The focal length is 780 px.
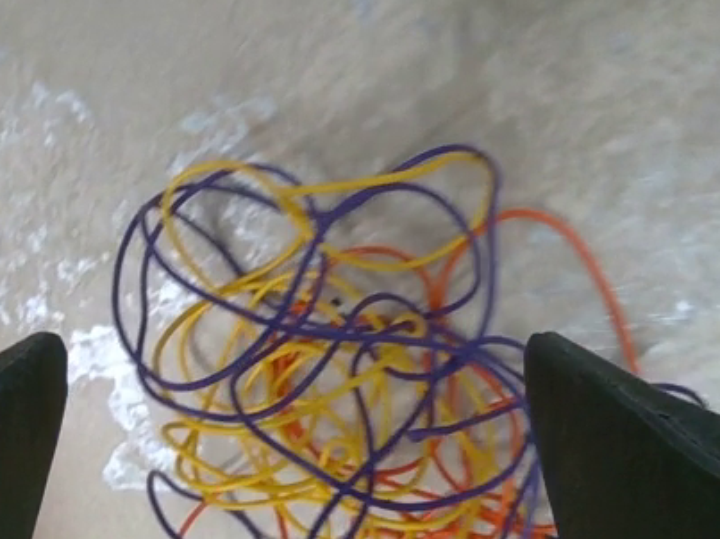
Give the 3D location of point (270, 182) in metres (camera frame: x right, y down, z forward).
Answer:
(-0.025, -0.024, 0.215)

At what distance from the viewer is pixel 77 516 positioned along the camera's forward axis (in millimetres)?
253

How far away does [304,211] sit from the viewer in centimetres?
21.5

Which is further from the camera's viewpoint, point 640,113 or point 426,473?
point 426,473

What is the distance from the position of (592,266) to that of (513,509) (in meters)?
0.072

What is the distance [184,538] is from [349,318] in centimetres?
9.6

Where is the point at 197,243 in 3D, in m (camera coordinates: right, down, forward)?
(-0.048, -0.008, 0.223)

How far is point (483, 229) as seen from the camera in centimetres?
20.9

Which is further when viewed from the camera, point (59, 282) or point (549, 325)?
point (59, 282)

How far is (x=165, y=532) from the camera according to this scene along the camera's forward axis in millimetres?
249

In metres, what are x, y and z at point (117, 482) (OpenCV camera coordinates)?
(-0.079, 0.070, 0.247)

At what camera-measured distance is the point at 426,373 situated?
0.219m

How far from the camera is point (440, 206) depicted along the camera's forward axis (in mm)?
209

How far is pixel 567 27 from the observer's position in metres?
0.194

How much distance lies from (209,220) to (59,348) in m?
0.084

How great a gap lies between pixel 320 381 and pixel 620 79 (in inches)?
4.47

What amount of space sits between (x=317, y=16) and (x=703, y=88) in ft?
0.318

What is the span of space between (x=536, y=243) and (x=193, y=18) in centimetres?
11.0

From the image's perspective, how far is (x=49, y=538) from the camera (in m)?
0.257

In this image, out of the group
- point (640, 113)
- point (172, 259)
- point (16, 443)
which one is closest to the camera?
point (16, 443)

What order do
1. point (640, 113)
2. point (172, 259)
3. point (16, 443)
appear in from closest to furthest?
point (16, 443)
point (640, 113)
point (172, 259)

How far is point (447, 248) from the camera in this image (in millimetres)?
210

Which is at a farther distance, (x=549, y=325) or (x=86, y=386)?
(x=86, y=386)
